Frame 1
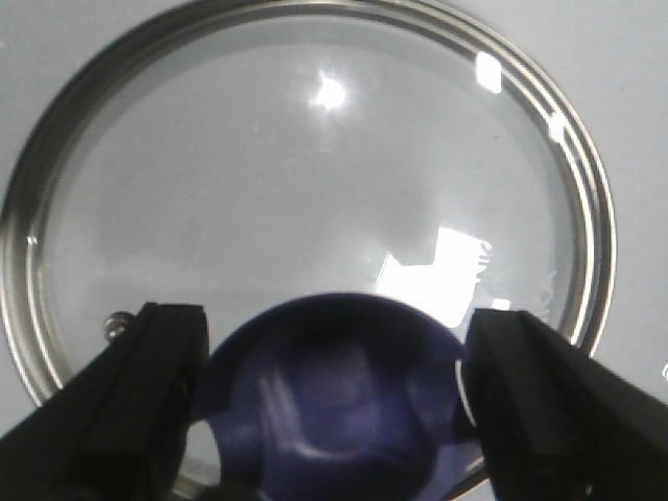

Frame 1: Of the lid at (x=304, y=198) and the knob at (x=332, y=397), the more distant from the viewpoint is the lid.
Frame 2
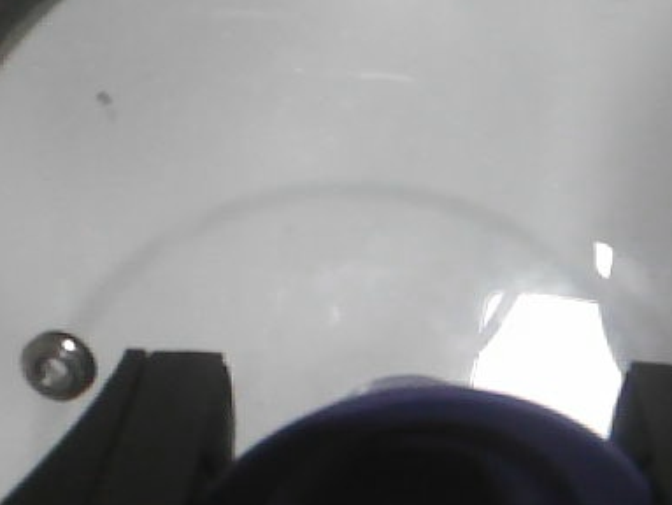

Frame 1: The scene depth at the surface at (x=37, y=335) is 14.9 cm.
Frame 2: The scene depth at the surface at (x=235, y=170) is 22.5 cm.
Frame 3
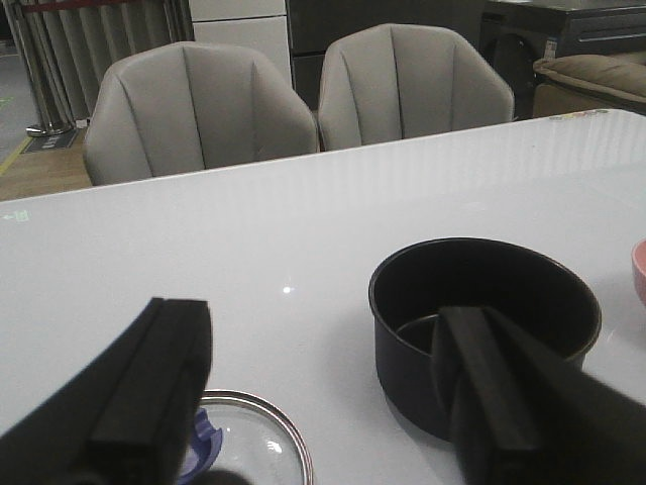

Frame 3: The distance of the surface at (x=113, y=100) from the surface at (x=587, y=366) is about 96.3 cm.
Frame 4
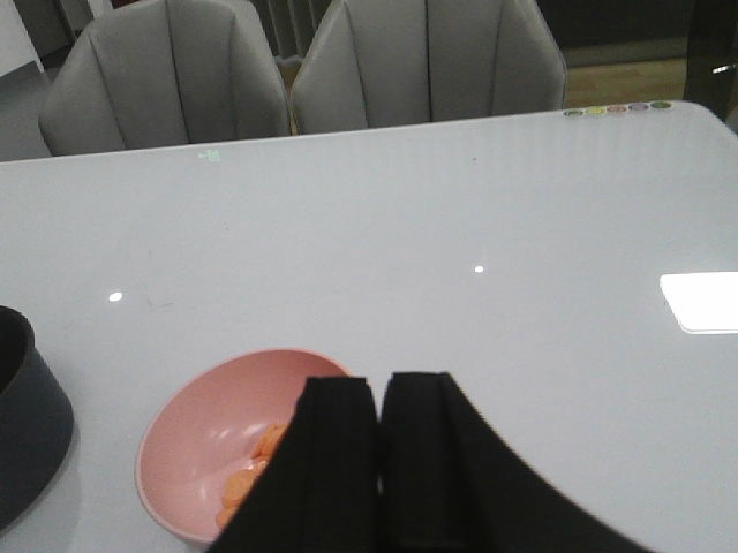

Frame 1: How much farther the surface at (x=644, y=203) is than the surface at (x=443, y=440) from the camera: 5.9 cm.
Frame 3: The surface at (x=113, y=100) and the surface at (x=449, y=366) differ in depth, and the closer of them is the surface at (x=449, y=366).
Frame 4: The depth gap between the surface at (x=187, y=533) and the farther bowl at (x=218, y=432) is 9.4 cm.
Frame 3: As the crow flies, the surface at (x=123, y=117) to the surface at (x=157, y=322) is 103.5 cm.
